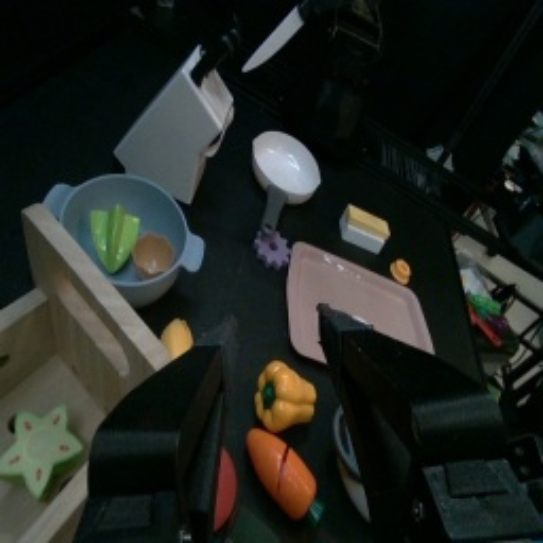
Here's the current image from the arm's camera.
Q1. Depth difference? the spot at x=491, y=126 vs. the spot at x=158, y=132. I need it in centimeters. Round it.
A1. about 40 cm

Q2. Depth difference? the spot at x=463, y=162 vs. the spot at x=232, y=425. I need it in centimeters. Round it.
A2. about 55 cm

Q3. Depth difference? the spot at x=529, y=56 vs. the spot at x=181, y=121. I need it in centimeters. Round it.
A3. about 32 cm

